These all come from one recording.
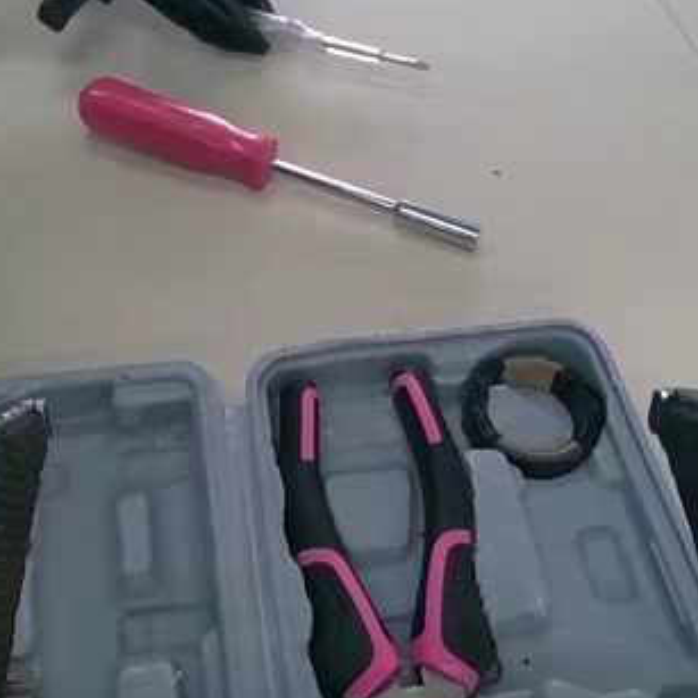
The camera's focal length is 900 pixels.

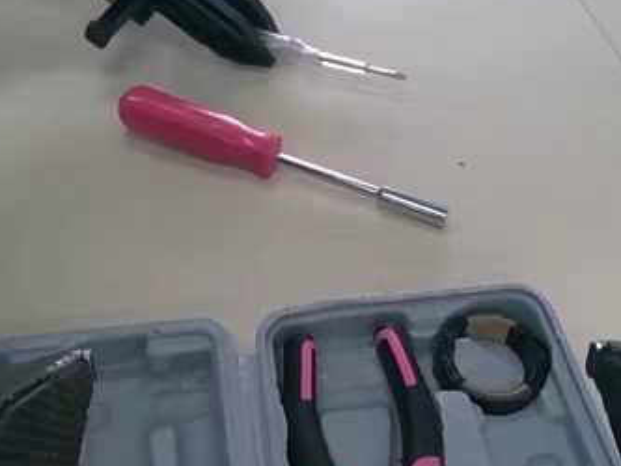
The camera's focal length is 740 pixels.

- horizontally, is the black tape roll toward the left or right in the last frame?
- Right.
